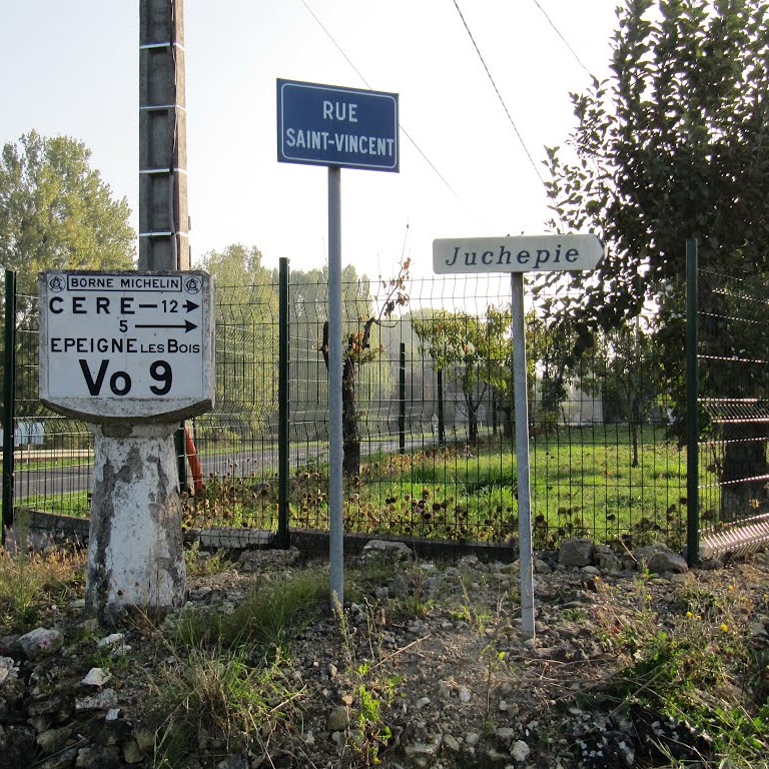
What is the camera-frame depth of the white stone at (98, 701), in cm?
362.7
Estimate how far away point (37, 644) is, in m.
4.105
